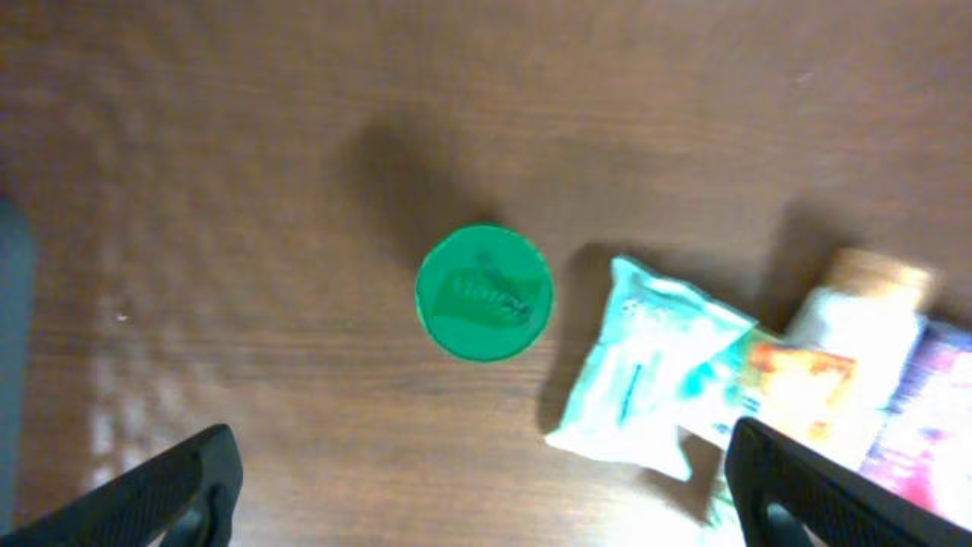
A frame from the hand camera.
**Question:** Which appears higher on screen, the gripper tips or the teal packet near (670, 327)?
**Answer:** the teal packet near (670, 327)

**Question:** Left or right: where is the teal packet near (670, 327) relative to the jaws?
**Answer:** right

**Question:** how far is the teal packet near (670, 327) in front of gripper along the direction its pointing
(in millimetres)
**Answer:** 163

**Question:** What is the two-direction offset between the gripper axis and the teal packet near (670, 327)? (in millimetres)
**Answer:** 102 to the right and 75 down

